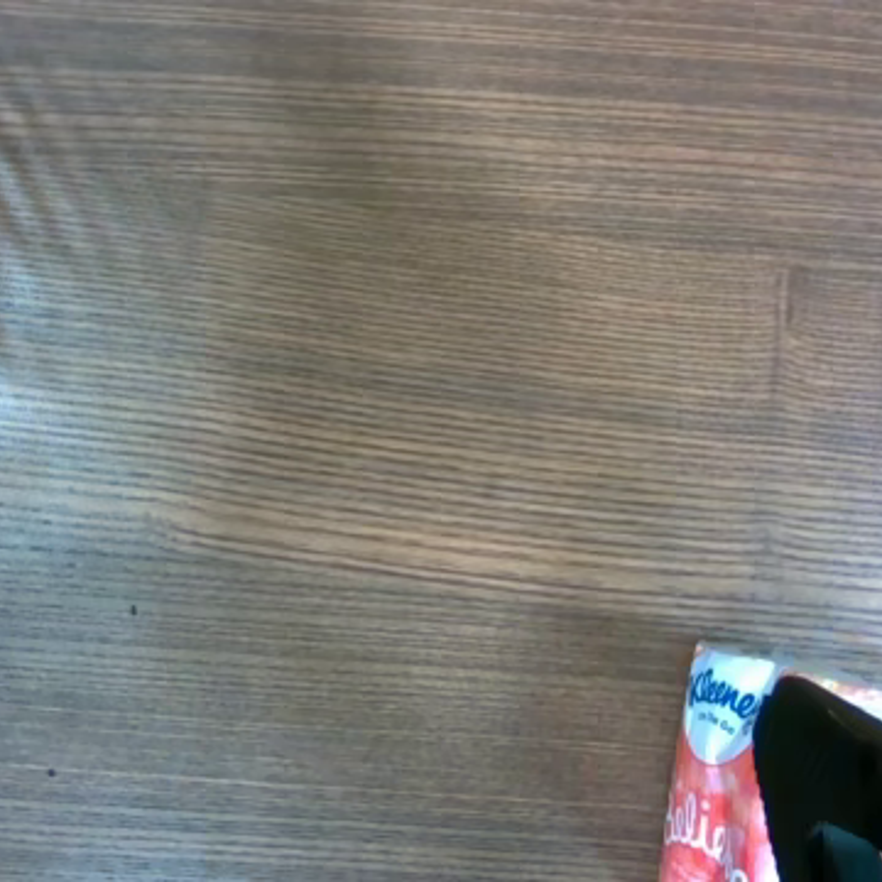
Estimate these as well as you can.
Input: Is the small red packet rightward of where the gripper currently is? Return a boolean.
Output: true
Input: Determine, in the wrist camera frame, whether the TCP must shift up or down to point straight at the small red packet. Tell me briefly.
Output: In the picture, down.
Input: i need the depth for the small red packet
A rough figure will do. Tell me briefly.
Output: 7 inches from the camera.
